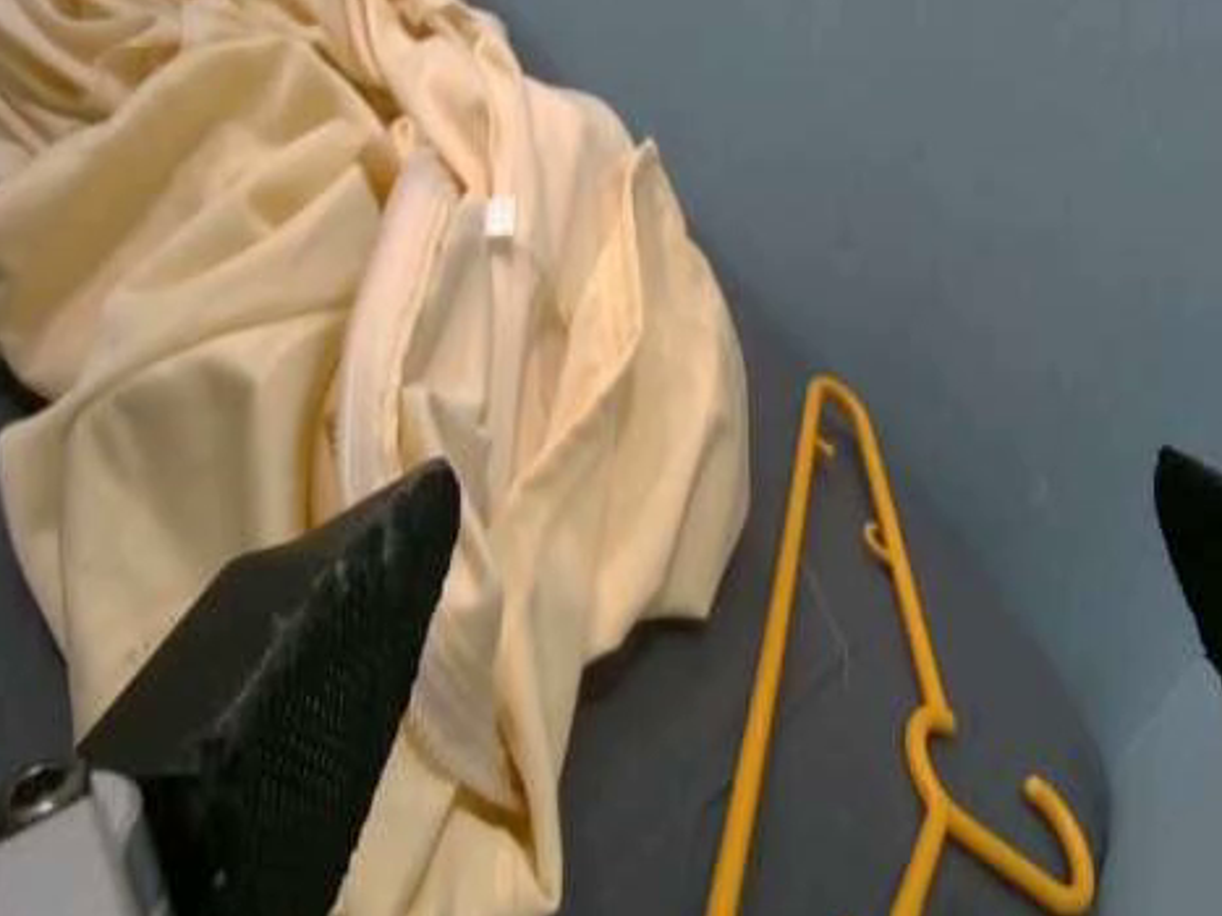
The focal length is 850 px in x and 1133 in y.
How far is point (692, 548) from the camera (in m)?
0.36
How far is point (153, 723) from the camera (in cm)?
7.2
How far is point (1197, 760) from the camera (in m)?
0.45
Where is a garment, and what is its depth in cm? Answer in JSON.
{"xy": [302, 302], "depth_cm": 25.7}
